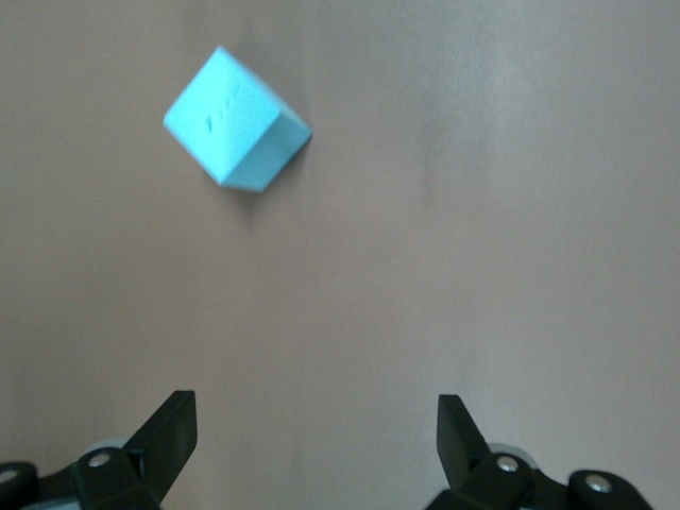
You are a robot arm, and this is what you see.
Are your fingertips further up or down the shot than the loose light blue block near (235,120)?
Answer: The fingertips are further down in the shot.
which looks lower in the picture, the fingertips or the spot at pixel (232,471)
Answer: In the picture, the spot at pixel (232,471) appears lower than the fingertips.
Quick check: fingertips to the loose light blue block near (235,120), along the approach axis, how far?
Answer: 100 mm from the fingertips.
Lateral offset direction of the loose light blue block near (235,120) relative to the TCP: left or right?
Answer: Left, that's it.
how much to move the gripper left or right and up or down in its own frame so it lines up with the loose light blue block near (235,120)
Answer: You'd move 56 mm to the left and 139 mm up.
